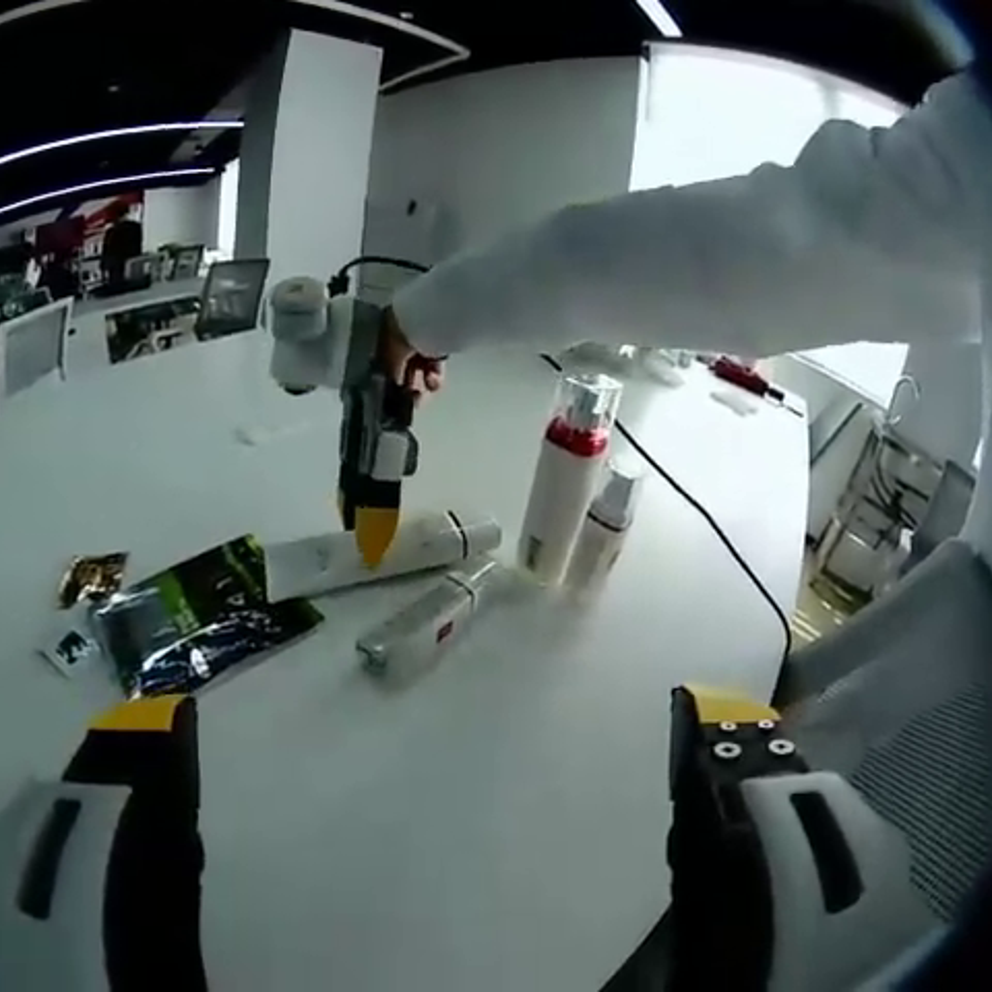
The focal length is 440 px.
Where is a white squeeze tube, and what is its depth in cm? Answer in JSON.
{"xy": [569, 466], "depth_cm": 28.1}
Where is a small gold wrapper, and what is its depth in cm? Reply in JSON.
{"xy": [91, 577], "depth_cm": 27.8}
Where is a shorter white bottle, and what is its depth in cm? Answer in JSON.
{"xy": [610, 511], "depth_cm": 27.3}
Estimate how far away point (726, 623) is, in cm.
30.9
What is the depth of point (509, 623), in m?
0.304
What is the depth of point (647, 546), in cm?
39.5
